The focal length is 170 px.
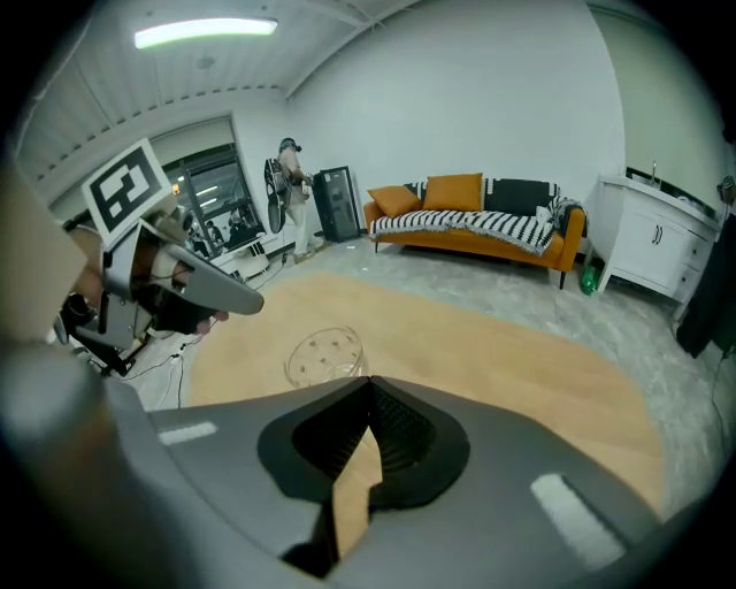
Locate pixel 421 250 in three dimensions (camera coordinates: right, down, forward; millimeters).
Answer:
(508, -416, 1678)

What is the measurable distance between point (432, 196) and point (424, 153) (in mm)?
520

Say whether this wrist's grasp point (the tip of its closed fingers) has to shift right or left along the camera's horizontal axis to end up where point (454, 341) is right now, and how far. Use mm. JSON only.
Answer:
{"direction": "right", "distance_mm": 141}

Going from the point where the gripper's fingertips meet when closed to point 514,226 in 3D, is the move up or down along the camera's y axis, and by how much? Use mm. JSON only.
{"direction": "up", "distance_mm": 463}

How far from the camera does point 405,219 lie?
53.90 inches

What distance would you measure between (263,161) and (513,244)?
332.4cm

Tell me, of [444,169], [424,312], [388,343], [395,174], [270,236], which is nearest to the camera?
[388,343]

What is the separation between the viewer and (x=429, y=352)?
0.250 meters

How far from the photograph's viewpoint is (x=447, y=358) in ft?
0.767

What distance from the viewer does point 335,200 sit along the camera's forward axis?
2.194 metres

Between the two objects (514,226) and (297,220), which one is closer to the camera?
(514,226)

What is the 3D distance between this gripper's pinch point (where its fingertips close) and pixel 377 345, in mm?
179

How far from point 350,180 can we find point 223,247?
2265mm

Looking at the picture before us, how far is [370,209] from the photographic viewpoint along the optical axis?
1.546 meters

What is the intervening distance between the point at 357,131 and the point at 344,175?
591 millimetres

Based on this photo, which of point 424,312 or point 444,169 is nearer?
point 424,312

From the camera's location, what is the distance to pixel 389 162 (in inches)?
68.31

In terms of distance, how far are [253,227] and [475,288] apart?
3.269 metres

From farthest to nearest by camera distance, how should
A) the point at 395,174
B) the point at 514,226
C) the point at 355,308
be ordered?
the point at 395,174, the point at 514,226, the point at 355,308

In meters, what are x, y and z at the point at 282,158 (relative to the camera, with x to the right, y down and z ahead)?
(-1.011, -1.525, 1.566)

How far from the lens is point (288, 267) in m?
2.063

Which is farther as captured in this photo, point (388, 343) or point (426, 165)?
point (426, 165)

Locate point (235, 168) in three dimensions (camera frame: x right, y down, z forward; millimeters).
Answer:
(-2183, -1982, 2011)

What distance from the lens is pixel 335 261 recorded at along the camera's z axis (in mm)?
1882

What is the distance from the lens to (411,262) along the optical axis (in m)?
1.489

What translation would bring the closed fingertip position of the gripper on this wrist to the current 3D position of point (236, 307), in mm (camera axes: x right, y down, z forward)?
(-122, -37, 36)

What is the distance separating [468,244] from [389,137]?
1.535 metres
